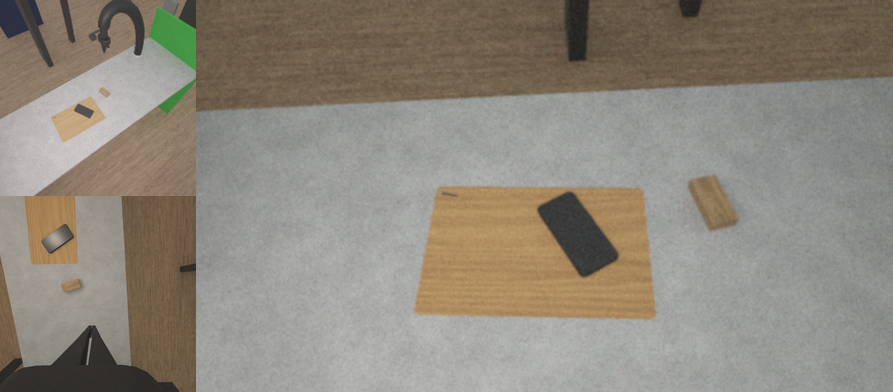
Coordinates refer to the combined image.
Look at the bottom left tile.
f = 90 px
d(the phone at (x=57, y=238), point (x=102, y=216)) (cm) = 23.1
depth at the phone at (x=57, y=238) (cm) = 39.9
range point (x=111, y=284) to the block at (x=71, y=285) (cm) = 19.5
